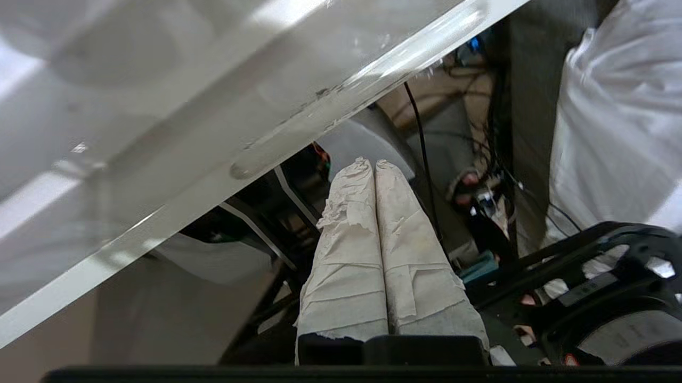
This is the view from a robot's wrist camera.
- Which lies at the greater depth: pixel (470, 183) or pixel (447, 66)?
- pixel (470, 183)
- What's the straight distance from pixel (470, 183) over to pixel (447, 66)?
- ~39.1cm
